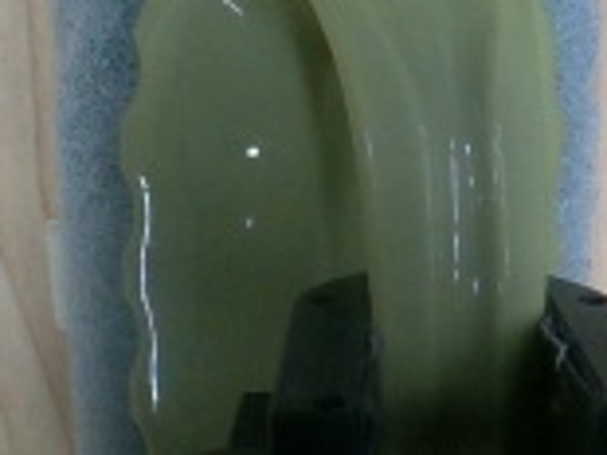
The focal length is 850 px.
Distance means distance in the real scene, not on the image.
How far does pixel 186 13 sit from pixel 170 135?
1.5cm

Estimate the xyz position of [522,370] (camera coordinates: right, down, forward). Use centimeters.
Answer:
(2.4, 1.6, 9.1)

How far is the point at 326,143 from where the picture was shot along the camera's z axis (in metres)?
0.099

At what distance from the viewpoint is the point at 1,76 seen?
141mm

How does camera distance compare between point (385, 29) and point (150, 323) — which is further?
point (150, 323)

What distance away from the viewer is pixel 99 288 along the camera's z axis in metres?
0.142

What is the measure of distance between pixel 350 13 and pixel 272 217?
27 millimetres

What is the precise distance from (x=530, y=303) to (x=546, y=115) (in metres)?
0.021

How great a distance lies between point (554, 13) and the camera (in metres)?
0.187

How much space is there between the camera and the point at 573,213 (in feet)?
0.654

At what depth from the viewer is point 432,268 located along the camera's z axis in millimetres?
90

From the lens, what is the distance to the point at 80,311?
14.6cm

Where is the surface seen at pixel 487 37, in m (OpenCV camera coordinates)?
(0.020, -0.020, 0.092)

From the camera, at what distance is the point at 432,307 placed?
9.0 cm

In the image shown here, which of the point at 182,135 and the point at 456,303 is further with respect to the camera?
the point at 182,135

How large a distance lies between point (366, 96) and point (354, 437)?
0.036 metres

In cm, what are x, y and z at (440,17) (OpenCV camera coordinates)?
(1.5, -2.2, 9.2)

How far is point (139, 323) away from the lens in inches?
4.96

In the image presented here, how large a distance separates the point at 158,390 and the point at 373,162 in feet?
0.184

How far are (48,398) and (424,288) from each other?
86 millimetres

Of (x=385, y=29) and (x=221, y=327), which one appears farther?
(x=221, y=327)
